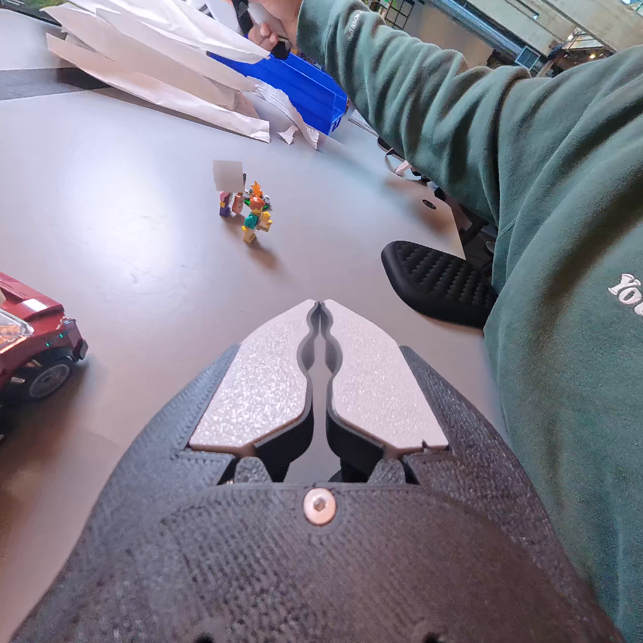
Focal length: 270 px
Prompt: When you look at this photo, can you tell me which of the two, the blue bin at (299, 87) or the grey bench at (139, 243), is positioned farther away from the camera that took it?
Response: blue bin

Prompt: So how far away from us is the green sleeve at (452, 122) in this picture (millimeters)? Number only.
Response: 366

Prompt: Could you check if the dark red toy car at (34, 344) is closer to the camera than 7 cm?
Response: Nope.

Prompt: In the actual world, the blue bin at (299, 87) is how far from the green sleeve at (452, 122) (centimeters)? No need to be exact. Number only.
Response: 37

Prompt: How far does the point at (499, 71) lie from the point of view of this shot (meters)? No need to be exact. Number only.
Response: 0.35

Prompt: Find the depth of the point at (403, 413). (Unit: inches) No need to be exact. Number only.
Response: 3

